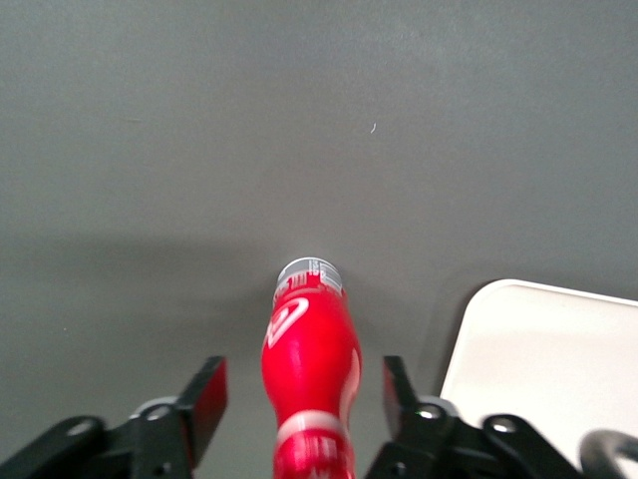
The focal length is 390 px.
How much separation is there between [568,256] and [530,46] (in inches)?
6.36

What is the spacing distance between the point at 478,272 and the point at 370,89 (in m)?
0.16

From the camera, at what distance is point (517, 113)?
10.77 inches

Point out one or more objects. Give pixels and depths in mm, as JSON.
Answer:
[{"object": "bottle", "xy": [309, 349], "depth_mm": 144}]

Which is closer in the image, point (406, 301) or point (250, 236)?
point (250, 236)

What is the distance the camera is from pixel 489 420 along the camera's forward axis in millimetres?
98

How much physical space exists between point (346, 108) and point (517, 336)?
229mm

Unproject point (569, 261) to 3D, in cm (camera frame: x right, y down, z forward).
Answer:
(19.7, 1.7, 30.5)

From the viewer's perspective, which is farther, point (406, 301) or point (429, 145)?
point (406, 301)

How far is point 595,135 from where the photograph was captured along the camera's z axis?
28.1 cm

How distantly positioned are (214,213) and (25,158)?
0.432 ft

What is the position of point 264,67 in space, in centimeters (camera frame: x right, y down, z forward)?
(-3.9, -11.5, 25.5)

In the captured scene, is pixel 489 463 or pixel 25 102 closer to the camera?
pixel 489 463

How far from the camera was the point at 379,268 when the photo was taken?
0.972 feet

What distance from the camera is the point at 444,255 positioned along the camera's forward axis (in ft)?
0.98

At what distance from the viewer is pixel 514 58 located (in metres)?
0.26

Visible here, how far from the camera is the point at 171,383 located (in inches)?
12.21

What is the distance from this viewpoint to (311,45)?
0.25 m
